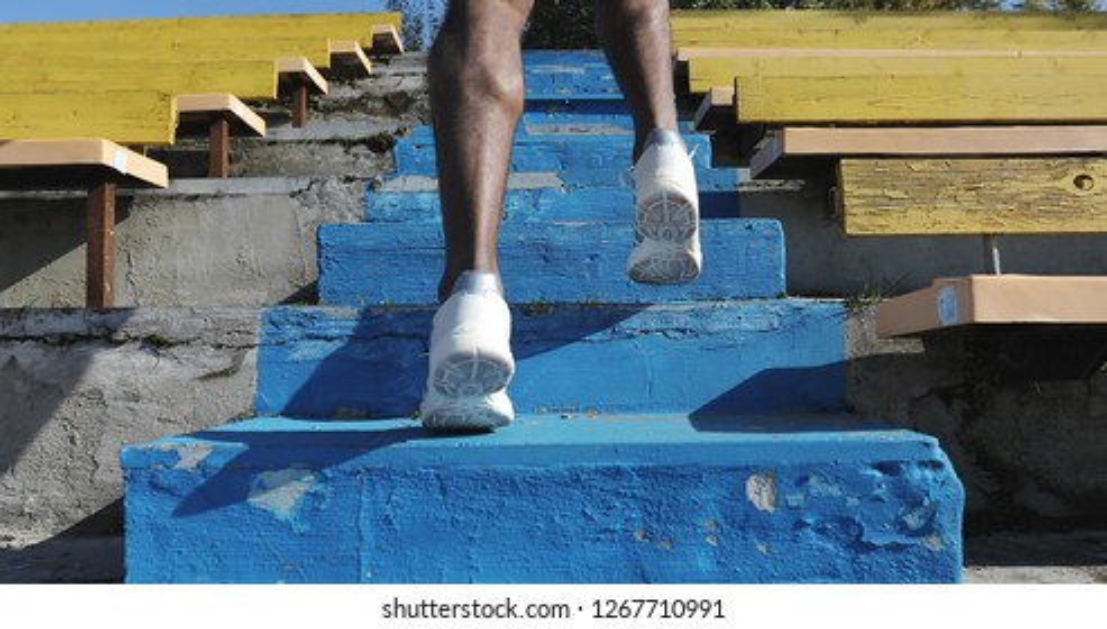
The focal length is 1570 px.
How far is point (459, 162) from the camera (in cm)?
196.9
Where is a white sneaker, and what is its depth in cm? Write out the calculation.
Location: (470, 358)
Endpoints: (461, 430), (481, 272)
Apparent size = sqrt((481 - 461)**2 + (430 - 272)**2) = 159 px
Actual size ~ 19.1 cm
Distance from the camera = focal length * actual size / apparent size = 1570 * 19.1 / 159 = 188.6 cm
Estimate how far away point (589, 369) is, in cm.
237.0
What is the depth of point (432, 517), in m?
1.965
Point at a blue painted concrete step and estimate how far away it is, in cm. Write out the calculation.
Location: (546, 504)
Endpoints: (129, 504), (957, 504)
Apparent size = 957 - 129 = 828 px
Actual size ~ 103.4 cm
Distance from the camera = focal length * actual size / apparent size = 1570 * 103.4 / 828 = 196.1 cm
